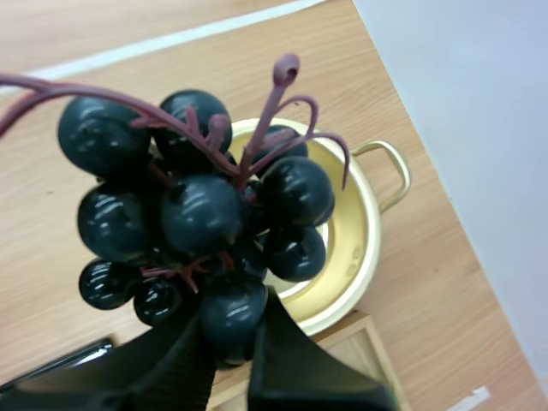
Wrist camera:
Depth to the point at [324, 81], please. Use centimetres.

35.4 centimetres

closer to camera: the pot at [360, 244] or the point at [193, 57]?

the pot at [360, 244]

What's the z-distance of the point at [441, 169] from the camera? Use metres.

0.359 metres

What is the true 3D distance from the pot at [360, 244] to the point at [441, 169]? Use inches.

6.7 inches

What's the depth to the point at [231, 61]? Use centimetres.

33.7 centimetres

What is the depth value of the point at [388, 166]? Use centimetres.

35.3 centimetres

